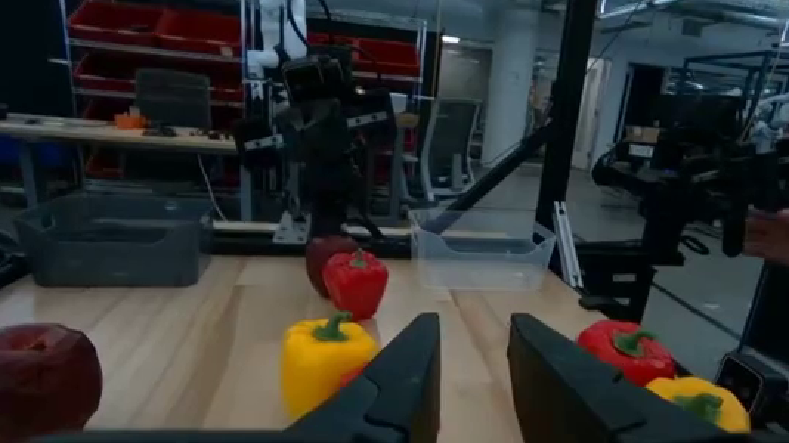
Sweeping a sheet leftward across the whole view, which ends up covered last: the apple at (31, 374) or the yellow pepper at (331, 346)? -> the apple
Which way should I push the apple to get it closer to the yellow pepper at (331, 346): left or right, from the camera's view? -> right
If a function returns true when its first argument is nearer the camera, does `check(the red pepper at (353, 272), the yellow pepper at (331, 346))` return true? -> no
If the red pepper at (353, 272) and the apple were towed in a line straight toward the camera, would the red pepper at (353, 272) be in front? -> no
